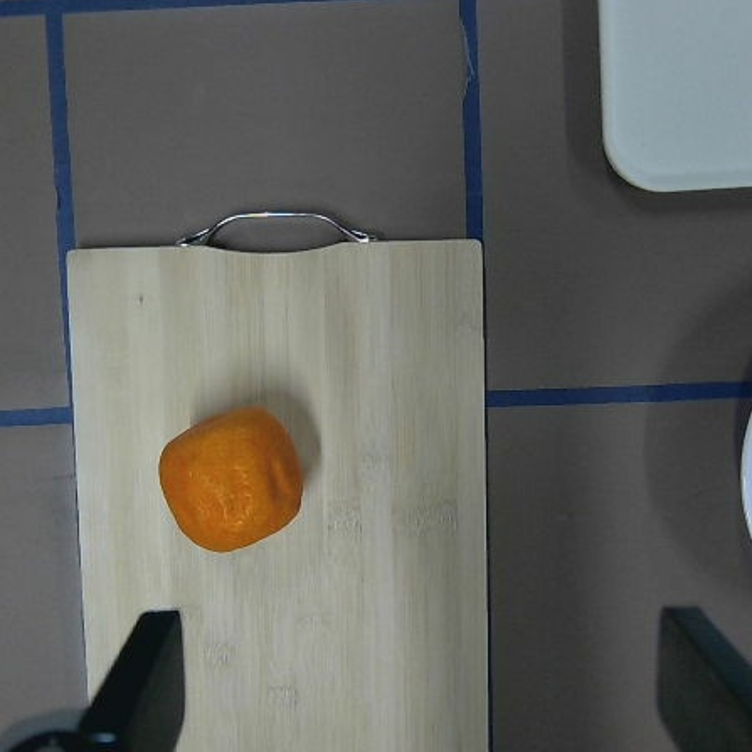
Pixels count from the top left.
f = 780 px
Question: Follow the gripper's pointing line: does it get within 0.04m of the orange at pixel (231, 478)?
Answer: no

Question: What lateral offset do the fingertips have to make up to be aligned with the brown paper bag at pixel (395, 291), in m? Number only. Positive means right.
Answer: not found

